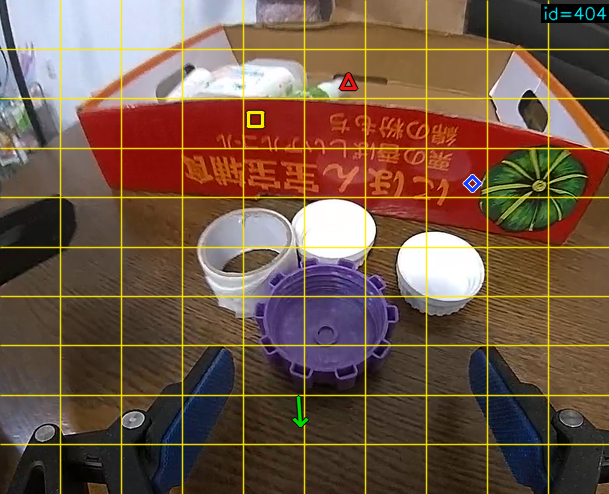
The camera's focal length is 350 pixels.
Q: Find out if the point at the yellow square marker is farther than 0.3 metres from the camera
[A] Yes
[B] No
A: [B]
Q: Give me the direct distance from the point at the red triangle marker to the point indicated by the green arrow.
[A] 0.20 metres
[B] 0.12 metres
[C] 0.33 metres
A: [C]
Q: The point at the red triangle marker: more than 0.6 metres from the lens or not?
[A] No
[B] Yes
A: [A]
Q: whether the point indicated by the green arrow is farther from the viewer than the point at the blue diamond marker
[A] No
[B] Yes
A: [A]
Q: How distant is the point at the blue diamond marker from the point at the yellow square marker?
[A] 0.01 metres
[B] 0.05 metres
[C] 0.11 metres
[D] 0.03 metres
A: [C]
